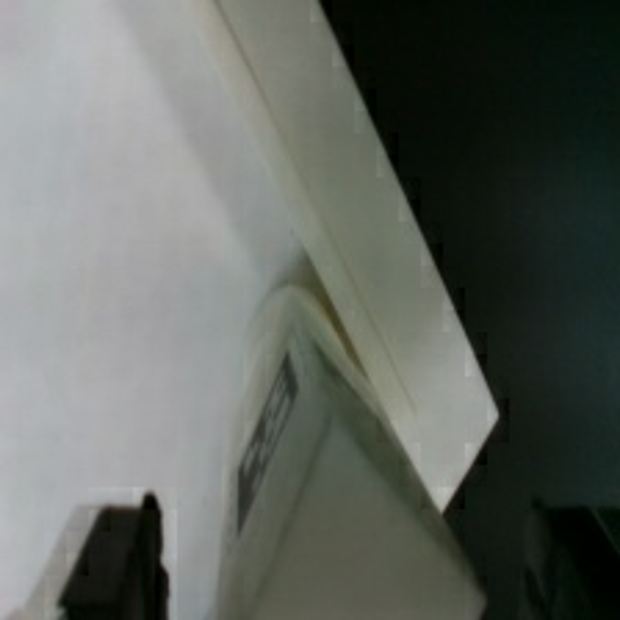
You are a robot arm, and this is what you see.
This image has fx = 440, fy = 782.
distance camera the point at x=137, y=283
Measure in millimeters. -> 139 millimeters, roughly.
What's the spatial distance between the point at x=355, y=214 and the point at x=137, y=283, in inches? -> My estimate is 2.8 inches.
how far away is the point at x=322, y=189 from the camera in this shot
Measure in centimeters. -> I'd estimate 11.9 centimeters.
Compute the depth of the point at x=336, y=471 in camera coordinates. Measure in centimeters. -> 6.1 centimeters or so.
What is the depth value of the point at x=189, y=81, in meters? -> Its depth is about 0.136 meters.
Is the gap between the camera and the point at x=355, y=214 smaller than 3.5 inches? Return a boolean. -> False
